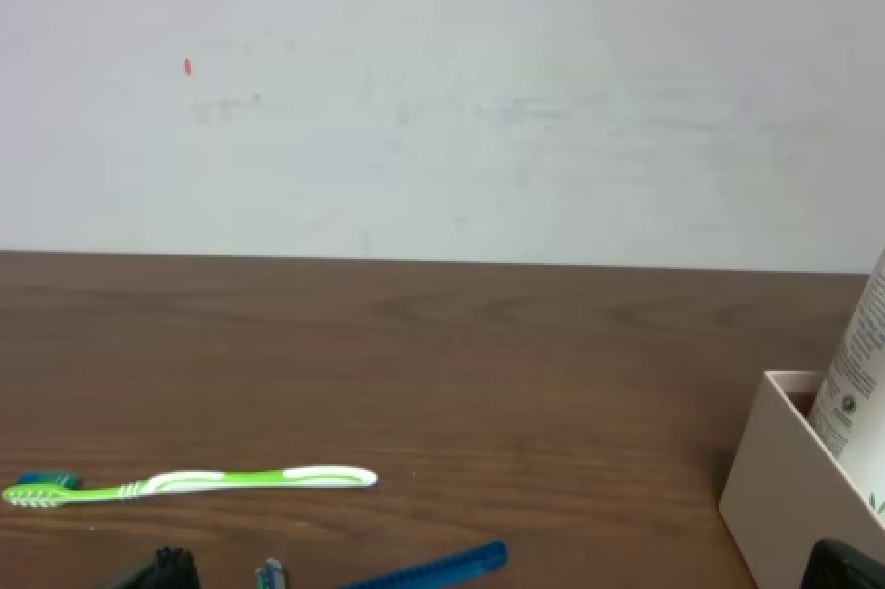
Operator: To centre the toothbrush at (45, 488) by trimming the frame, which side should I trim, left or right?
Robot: right
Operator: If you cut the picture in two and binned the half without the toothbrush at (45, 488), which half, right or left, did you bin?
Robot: right
